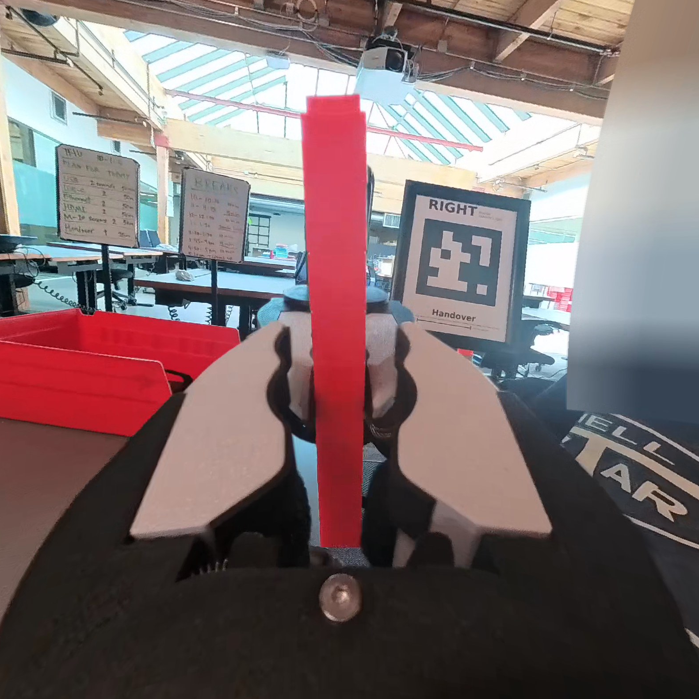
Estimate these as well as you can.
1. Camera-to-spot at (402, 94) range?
3.50m
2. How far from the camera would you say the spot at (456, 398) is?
0.09m
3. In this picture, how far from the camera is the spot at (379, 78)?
3.31m
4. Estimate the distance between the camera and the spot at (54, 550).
0.06m
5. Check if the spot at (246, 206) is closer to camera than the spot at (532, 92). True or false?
true
